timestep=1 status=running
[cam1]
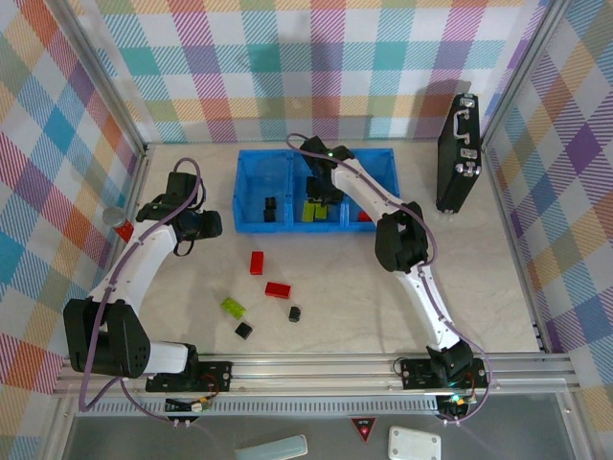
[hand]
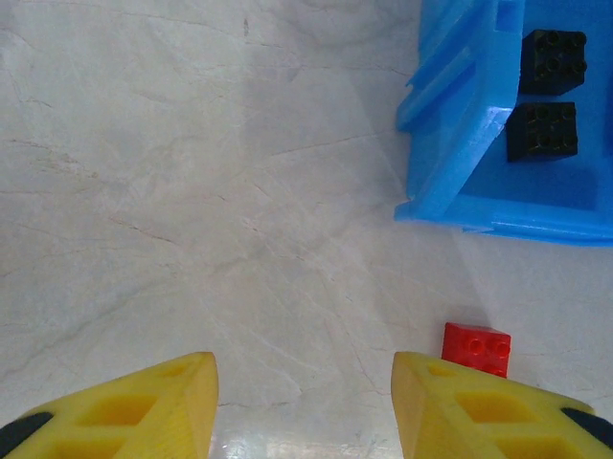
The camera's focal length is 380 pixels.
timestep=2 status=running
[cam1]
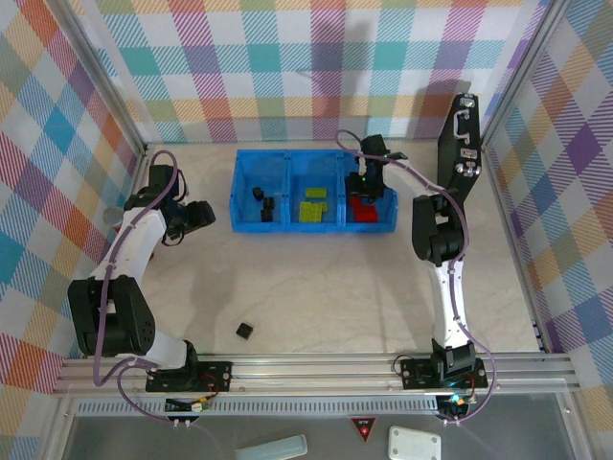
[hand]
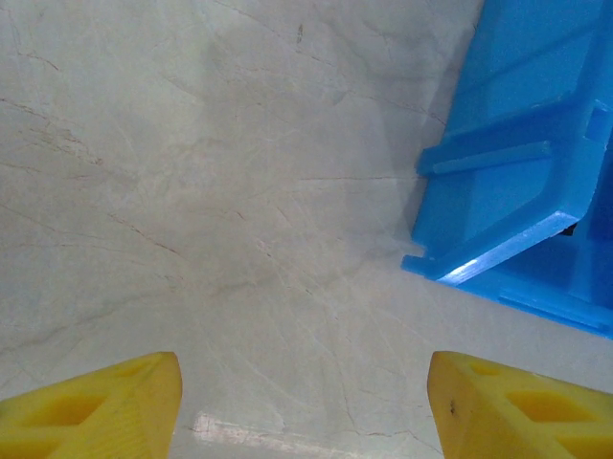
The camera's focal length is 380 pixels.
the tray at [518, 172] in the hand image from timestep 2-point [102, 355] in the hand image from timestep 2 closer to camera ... the tray at [518, 172] in the hand image from timestep 2
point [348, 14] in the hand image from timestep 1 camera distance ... 23.7 cm
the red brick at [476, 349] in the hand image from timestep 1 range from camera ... 21.4 cm
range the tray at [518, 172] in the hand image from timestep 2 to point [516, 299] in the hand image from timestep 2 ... 7.4 cm
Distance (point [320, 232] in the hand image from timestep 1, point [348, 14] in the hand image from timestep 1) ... 14.0 cm
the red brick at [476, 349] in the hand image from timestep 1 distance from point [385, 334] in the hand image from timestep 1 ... 5.2 cm
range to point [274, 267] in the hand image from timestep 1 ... 22.8 cm
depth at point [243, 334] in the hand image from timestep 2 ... 21.3 cm
